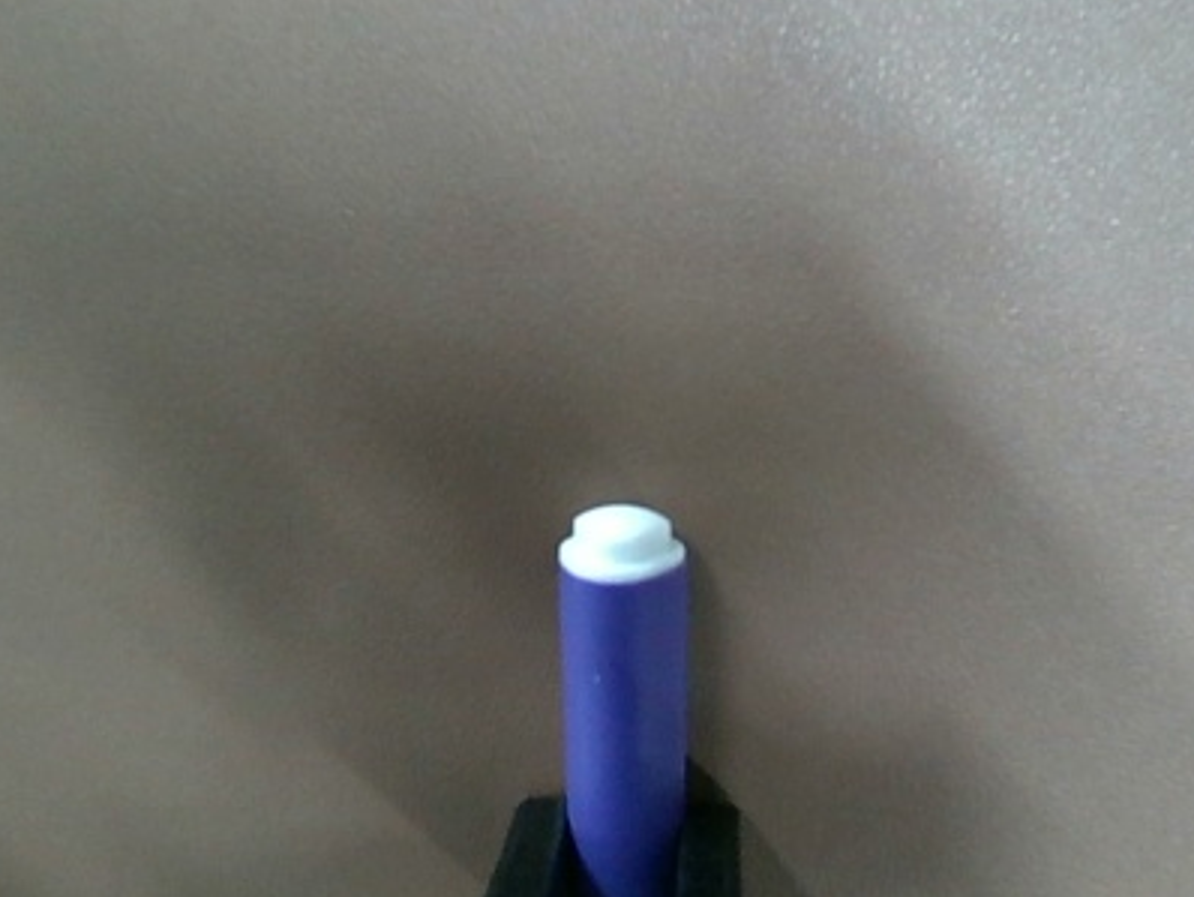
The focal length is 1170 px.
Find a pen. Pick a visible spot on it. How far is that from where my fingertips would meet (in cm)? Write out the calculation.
Where the fingertips would meet: pixel (623, 875), depth ~ 16.4 cm
Pen: pixel (622, 559), depth ~ 13.6 cm
Ahead = object depth - fingertip depth = 13.6 - 16.4 = -2.8 cm
Right of the fingertips ~ 0.2 cm
Down from the fingertips ~ -4.8 cm
Total distance = sqrt(ahead**2 + right**2 + down**2) = sqrt((-2.8)**2 + 0.2**2 + (-4.8)**2) = 5.6 cm
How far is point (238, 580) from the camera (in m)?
0.149
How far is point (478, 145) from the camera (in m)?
0.134
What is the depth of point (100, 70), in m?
0.135
